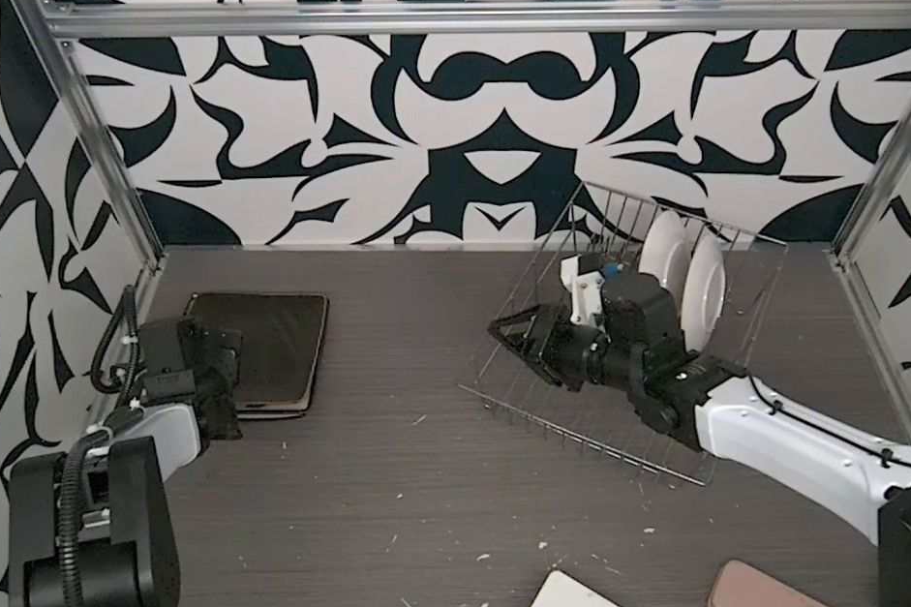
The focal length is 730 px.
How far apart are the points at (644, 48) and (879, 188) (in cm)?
47.2
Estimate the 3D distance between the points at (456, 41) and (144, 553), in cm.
78.3
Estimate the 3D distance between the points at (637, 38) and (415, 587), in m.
0.781
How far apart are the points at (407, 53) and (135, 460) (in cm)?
71.5
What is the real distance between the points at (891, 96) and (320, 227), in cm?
90.4
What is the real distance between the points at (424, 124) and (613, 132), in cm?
29.1
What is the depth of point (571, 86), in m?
1.069
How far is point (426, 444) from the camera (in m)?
1.012
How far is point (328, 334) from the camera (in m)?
1.128
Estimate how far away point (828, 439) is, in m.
0.547
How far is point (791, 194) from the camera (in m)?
1.215
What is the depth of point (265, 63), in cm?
103.3
